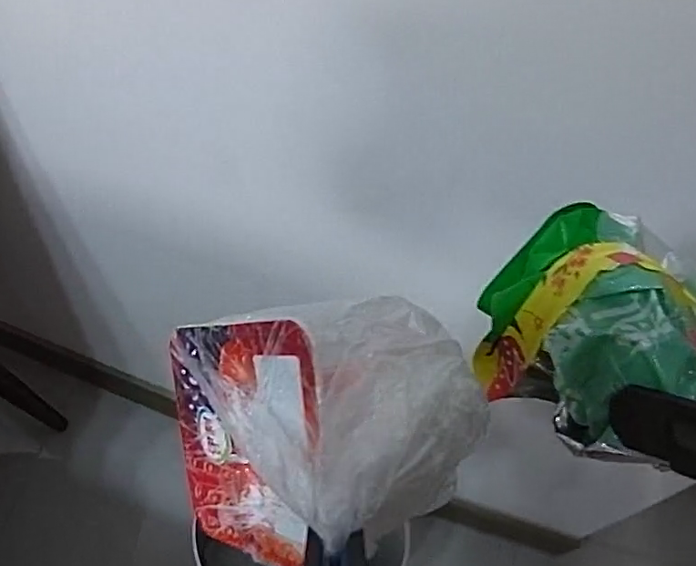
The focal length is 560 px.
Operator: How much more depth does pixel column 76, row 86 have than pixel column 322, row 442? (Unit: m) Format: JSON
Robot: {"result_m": 0.275}
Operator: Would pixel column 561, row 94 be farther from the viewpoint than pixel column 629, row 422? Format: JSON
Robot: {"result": true}
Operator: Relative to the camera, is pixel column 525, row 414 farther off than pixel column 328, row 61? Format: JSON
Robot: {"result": true}
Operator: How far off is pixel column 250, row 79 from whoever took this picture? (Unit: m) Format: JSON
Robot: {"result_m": 0.347}
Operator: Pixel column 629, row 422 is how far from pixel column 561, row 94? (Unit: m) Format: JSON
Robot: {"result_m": 0.226}
